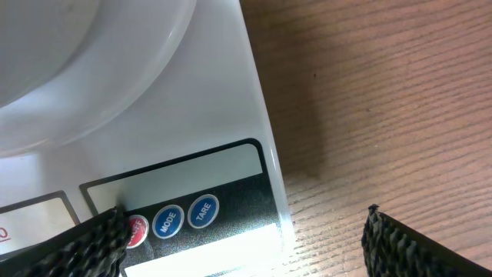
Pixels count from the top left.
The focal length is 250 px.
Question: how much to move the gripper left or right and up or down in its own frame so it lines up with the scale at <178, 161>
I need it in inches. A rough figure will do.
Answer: 1in left / 1in up.

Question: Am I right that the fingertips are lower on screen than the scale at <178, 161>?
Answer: Yes.

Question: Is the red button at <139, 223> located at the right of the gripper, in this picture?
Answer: No.

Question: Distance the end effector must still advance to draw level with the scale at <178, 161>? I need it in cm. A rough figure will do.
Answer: Approximately 1cm.

